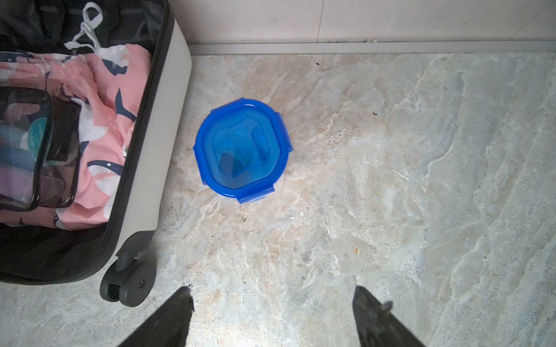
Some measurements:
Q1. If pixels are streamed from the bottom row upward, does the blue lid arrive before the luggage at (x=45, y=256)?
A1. No

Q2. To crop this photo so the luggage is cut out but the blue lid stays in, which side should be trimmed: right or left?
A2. Left

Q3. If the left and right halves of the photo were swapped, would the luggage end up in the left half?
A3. No

